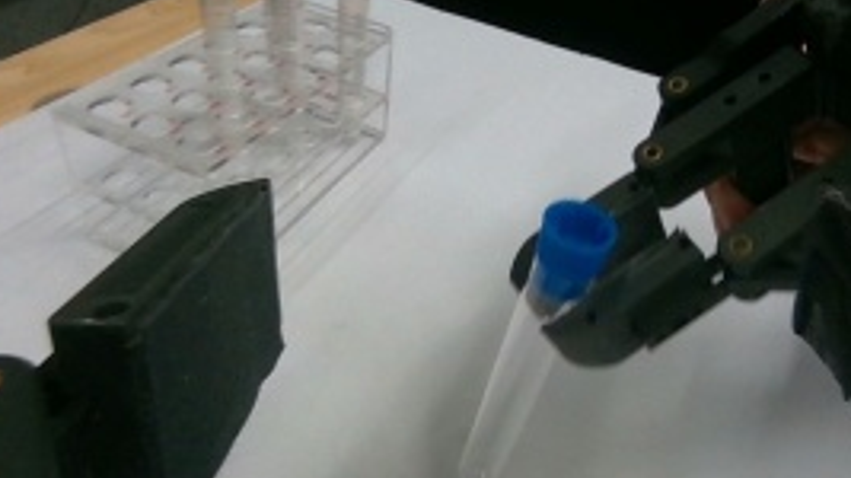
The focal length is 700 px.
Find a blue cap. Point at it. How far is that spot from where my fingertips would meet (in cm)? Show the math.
Where the fingertips would meet: pixel (533, 244), depth ≈ 11.4 cm
Blue cap: pixel (575, 243), depth ≈ 14.8 cm
Forward = object depth - fingertip depth = 14.8 - 11.4 = 3.4 cm
Right of the fingertips ≈ 1.2 cm
Down from the fingertips ≈ 0.2 cm
Total distance = sqrt(forward^2 + right^2 + down^2) = sqrt(3.4^2 + 1.2^2 + 0.2^2) = 3.6 cm
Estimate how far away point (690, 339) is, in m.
0.33
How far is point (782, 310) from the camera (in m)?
0.35
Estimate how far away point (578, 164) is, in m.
0.43
